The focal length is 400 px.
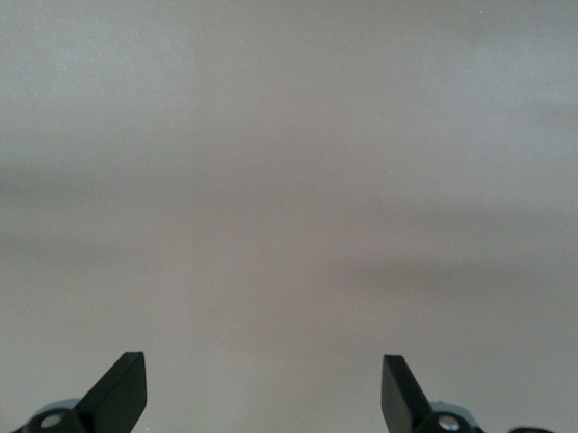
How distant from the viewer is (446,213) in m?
0.561

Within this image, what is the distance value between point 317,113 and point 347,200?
0.125 meters

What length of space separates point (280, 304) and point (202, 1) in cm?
41.9

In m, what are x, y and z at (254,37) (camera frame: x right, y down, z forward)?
(-0.044, -0.225, 0.507)

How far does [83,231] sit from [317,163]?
0.341 m

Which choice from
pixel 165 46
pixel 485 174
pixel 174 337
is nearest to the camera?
pixel 165 46

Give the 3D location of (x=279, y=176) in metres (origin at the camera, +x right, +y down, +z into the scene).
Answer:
(-0.013, -0.055, 0.549)

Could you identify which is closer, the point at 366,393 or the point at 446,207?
the point at 446,207

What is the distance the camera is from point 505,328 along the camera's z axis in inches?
23.77

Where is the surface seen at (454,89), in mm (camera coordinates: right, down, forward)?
(217, -166, 521)

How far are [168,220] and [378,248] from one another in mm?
299

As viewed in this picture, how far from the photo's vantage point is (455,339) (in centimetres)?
60.8

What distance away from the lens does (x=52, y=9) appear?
49.9cm

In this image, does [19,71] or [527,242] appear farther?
[527,242]

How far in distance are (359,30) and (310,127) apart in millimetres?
134

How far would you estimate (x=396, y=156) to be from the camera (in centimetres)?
54.2

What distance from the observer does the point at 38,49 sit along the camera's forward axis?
0.510 meters

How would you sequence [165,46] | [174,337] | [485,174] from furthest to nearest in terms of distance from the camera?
1. [174,337]
2. [485,174]
3. [165,46]

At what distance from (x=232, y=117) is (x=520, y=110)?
15.05 inches

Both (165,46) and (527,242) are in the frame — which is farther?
(527,242)

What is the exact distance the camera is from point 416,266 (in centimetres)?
58.0

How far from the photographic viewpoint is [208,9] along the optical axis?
49.9cm

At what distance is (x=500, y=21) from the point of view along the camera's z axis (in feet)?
1.645
